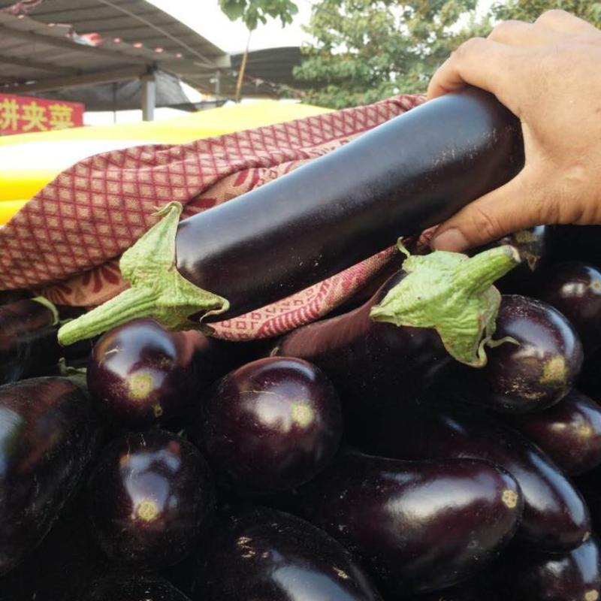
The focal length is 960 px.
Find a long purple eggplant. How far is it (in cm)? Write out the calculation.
Pixel: (318, 215)
Edges: (59, 336), (517, 122)
Size in pixels = sqrt((517 - 59)**2 + (336 - 122)**2) = 506 px
Actual size ~ 29.2 cm
Distance = focal length * actual size / size in pixels = 960 * 29.2 / 506 = 55.4 cm
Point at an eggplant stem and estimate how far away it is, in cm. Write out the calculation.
Pixel: (150, 288)
Edges: (60, 343), (176, 267)
Size in pixels = sqrt((176 - 60)**2 + (343 - 267)**2) = 139 px
Actual size ~ 7.4 cm
Distance = focal length * actual size / size in pixels = 960 * 7.4 / 139 = 51.1 cm
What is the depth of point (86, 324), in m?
0.512
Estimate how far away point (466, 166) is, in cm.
58.7
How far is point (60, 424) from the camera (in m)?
0.539
